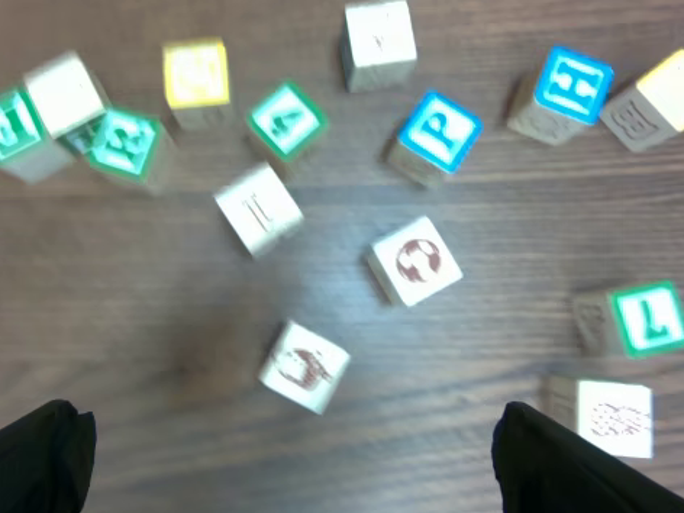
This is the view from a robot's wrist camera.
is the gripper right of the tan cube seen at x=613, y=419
Nope.
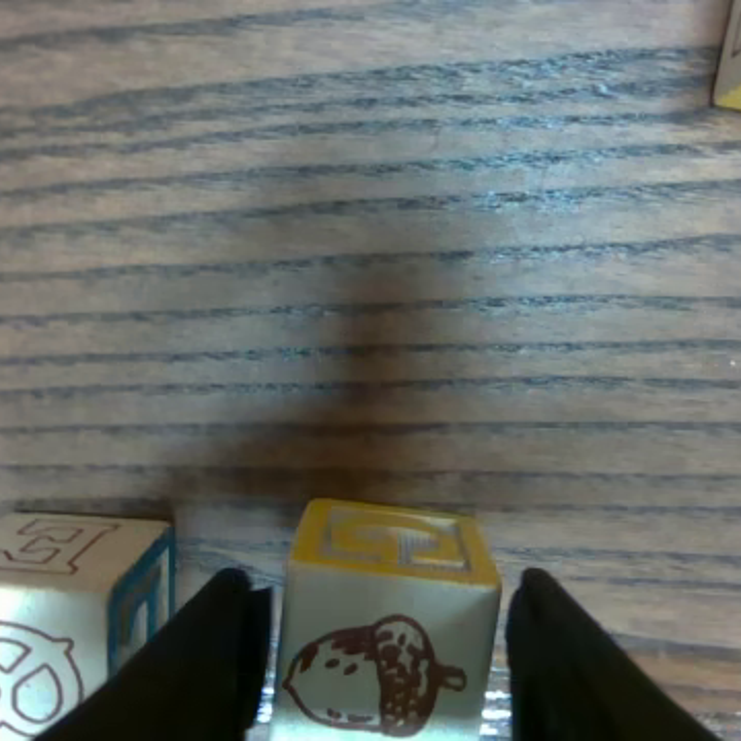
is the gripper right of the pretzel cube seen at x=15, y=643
Yep.
